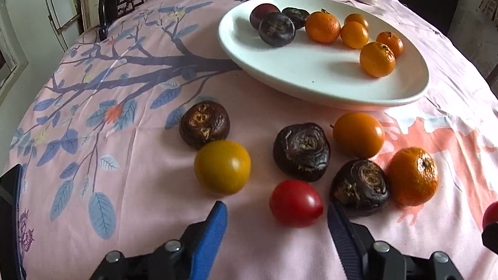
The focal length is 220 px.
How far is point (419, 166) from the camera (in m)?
0.126
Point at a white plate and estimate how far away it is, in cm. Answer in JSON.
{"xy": [325, 75], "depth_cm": 20.8}
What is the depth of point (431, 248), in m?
0.123
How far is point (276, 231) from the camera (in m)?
0.131
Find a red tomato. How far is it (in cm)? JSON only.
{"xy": [296, 206], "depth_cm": 11.7}
